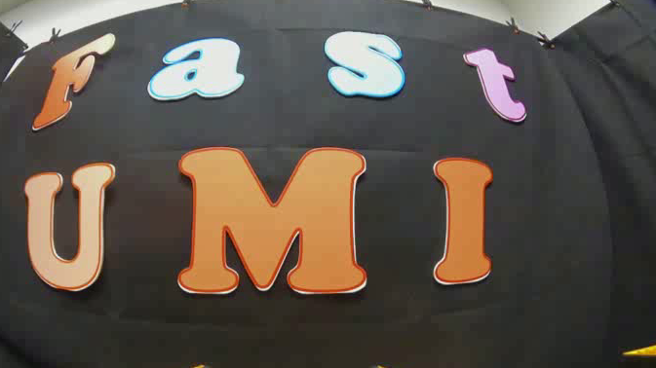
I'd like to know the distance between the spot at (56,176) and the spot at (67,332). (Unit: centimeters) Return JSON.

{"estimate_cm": 42.8}

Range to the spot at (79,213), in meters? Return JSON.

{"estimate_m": 0.523}

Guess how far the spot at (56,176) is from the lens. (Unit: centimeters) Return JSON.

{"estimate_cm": 53.2}

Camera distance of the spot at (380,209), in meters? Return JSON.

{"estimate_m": 0.623}

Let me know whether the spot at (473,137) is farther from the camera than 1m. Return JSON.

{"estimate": false}

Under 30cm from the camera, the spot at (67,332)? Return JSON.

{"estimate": false}

